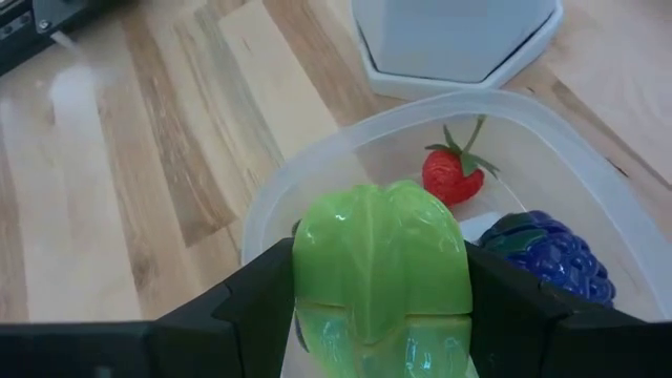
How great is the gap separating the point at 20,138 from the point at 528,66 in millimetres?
430

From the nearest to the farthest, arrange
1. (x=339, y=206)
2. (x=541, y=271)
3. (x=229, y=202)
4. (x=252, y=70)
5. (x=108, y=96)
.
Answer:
(x=339, y=206) → (x=541, y=271) → (x=229, y=202) → (x=252, y=70) → (x=108, y=96)

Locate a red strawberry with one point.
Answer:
(455, 172)

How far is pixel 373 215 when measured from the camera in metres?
0.082

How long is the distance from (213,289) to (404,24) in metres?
0.151

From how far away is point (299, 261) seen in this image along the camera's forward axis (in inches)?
3.52

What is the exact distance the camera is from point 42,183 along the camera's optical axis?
0.289 m

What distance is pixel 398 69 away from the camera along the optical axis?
20.6 cm

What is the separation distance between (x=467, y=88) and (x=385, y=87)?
0.051 meters

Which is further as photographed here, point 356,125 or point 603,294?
point 356,125

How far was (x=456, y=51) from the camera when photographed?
0.582 feet

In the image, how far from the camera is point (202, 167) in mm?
253

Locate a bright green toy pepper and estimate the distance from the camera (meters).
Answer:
(380, 274), 0.079 meters

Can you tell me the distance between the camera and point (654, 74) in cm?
19.6

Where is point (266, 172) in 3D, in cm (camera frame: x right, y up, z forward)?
(-4.9, 1.3, 23.8)

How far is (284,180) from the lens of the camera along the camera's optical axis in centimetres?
18.0

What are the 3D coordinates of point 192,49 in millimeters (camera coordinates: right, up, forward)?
(-127, 124, 299)

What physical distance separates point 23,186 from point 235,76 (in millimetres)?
210

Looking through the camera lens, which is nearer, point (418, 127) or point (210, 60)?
point (418, 127)
